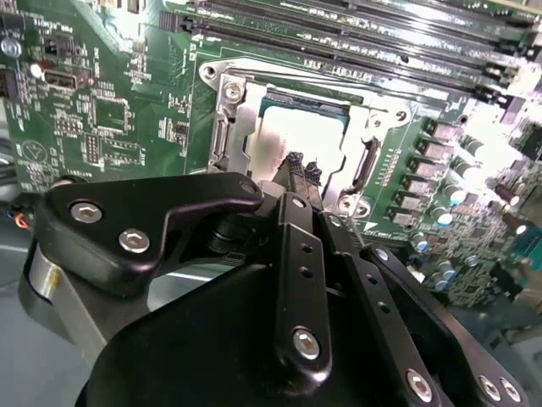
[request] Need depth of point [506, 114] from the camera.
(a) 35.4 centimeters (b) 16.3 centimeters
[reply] (b) 16.3 centimeters
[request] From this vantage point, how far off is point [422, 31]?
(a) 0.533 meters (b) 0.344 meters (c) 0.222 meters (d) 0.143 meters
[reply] (d) 0.143 meters
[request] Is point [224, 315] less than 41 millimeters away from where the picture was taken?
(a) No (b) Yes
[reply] (a) No
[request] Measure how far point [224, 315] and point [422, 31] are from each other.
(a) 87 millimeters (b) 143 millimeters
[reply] (b) 143 millimeters
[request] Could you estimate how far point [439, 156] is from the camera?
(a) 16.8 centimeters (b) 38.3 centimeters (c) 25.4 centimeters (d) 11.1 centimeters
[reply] (a) 16.8 centimeters
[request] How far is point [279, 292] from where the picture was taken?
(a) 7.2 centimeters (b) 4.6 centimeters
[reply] (a) 7.2 centimeters
